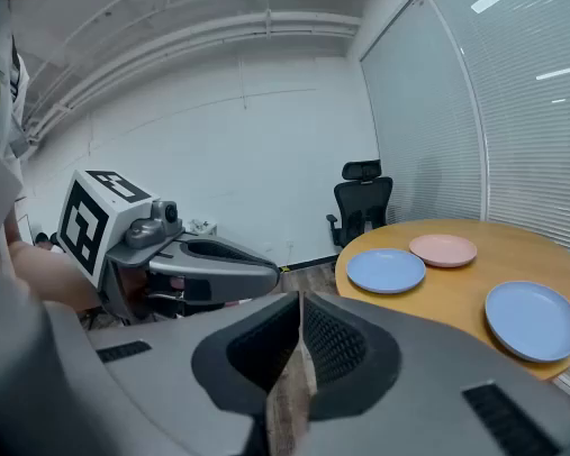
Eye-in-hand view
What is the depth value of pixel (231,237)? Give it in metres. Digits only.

2.03

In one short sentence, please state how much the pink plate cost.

The price of the pink plate cannot be determined from the photo.

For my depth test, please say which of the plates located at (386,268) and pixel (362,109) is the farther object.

pixel (362,109)

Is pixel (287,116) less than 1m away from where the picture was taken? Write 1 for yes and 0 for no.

0

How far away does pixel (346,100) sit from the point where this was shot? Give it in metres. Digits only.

1.65

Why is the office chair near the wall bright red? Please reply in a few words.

The office chair is black.

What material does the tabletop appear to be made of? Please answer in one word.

Wood

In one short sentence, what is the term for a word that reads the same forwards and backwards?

Such a word is called a palindrome.

